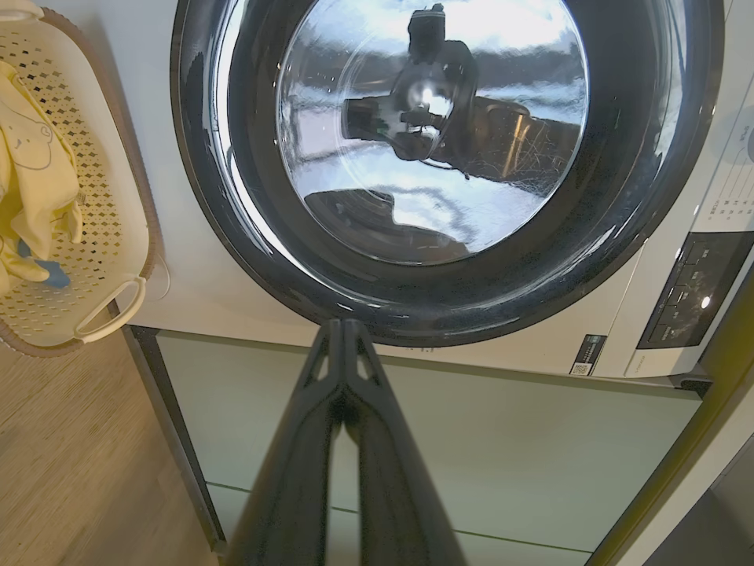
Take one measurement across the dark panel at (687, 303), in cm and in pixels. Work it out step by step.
True span ≈ 14.1 cm
Edges: (664, 348), (725, 232)
Span in pixels = sqrt((725 - 664)^2 + (348 - 232)^2) = 131 px
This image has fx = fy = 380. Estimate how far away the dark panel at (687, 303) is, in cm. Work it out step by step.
Distance = focal length * true span / span in pixels = 380 * 14.1 / 131 = 40.9 cm
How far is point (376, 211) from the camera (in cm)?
43.1
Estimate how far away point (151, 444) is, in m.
0.743
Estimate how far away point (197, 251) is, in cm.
50.4
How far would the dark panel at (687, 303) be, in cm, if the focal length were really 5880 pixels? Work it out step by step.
Distance = focal length * true span / span in pixels = 5880 * 14.1 / 131 = 632.9 cm
